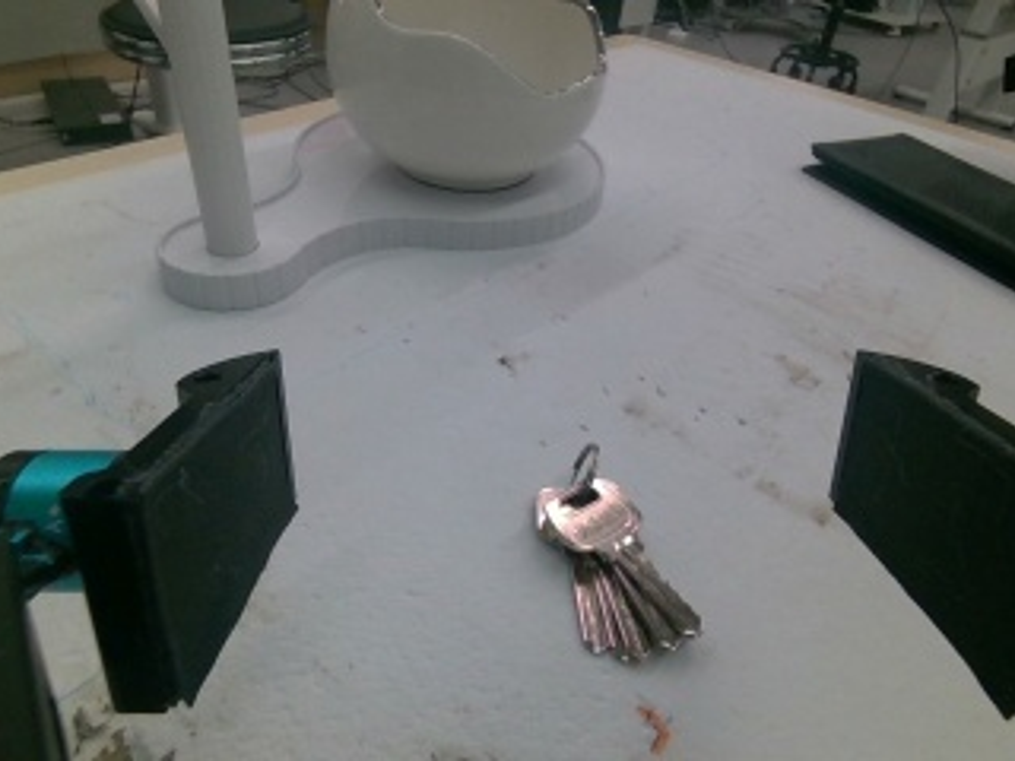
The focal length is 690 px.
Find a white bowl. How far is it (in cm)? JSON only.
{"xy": [464, 74], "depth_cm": 28.0}
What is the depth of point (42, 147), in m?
1.84
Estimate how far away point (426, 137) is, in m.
0.30
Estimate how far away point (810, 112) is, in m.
0.56
